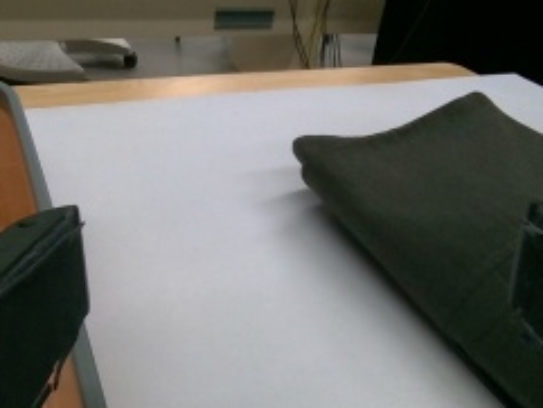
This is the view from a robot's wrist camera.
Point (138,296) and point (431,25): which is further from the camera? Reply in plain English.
Farther: point (431,25)

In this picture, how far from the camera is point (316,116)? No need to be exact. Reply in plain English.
Estimated at 465 millimeters.

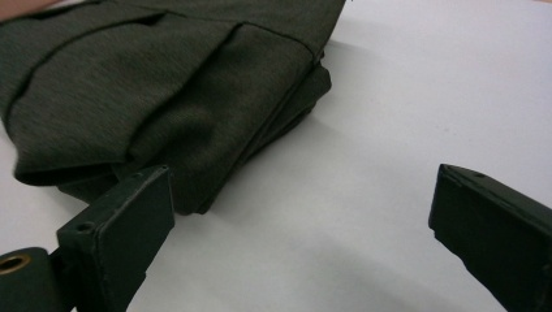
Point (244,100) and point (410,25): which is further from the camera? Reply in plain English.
Farther: point (410,25)

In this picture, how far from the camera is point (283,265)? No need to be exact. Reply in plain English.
Estimated at 131 millimeters.

